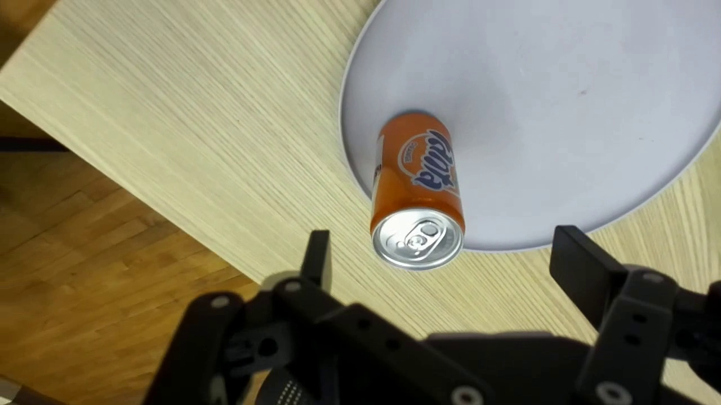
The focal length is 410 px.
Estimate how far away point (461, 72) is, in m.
0.280
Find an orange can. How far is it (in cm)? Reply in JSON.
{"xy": [417, 220], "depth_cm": 23.3}
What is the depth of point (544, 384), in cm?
8.0
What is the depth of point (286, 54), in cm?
28.0
